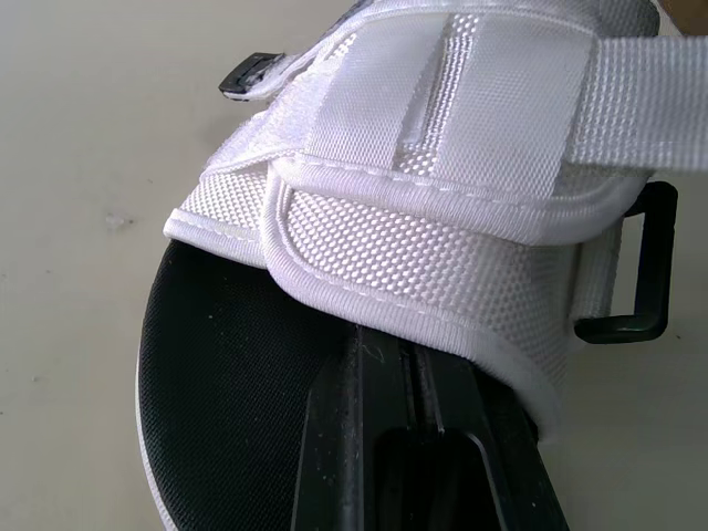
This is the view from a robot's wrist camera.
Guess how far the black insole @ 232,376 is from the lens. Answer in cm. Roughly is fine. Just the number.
10

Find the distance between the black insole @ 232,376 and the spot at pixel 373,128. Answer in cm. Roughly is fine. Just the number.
6

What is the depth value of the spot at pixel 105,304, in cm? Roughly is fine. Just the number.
12

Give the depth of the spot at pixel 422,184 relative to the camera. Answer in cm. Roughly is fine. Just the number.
7

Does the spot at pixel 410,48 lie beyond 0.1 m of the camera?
no

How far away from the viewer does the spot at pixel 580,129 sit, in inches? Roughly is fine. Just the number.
3

